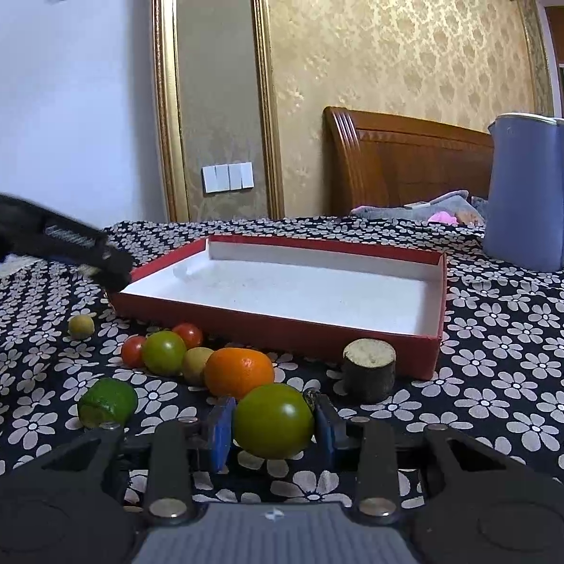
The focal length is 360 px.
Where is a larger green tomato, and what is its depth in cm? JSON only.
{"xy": [272, 418], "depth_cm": 12.1}
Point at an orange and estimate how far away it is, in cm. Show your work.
Pixel: (232, 371)
Edges: (204, 374), (273, 374)
Size in the image = 273 − 204 = 69 px
Actual size ≈ 4.2 cm
Depth = focal length × actual size / size in the image = 360 × 4.2 / 69 = 21.9 cm
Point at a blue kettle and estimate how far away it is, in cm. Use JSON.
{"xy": [532, 227], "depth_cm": 39.5}
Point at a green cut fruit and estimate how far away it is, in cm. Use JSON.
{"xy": [110, 399], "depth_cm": 18.9}
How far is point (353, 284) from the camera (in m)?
0.374
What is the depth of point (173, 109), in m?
0.951
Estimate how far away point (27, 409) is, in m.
0.209
